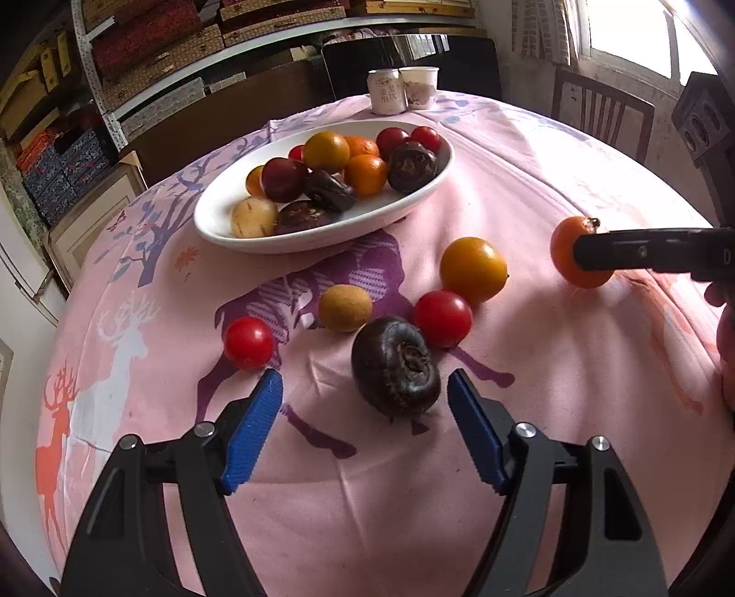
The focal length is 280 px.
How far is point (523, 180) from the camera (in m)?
0.227
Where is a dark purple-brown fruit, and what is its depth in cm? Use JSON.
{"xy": [394, 369], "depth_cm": 10.7}
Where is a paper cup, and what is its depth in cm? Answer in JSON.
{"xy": [419, 79], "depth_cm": 37.7}
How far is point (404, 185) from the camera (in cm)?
20.8
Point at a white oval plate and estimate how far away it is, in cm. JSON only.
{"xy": [381, 210], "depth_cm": 16.4}
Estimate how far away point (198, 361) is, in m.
0.161
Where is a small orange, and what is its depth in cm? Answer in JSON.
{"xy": [366, 172], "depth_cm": 20.7}
